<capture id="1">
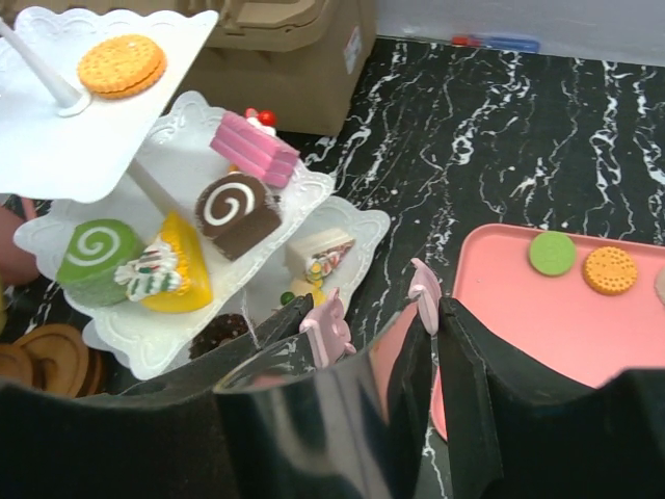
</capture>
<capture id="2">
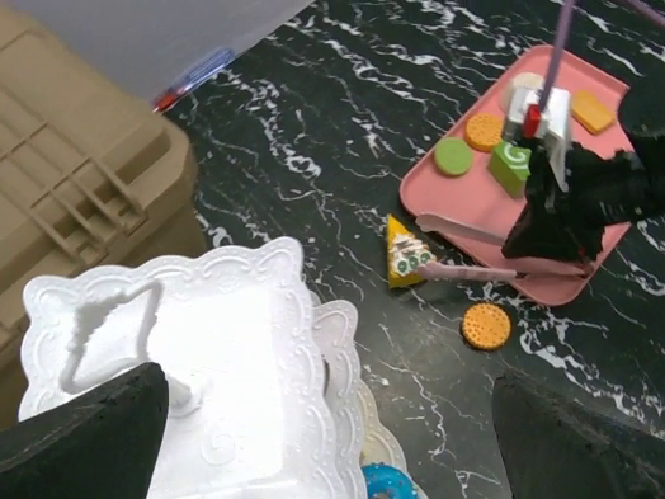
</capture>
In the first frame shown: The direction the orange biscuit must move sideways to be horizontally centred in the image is left.
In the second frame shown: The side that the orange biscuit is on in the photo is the right.
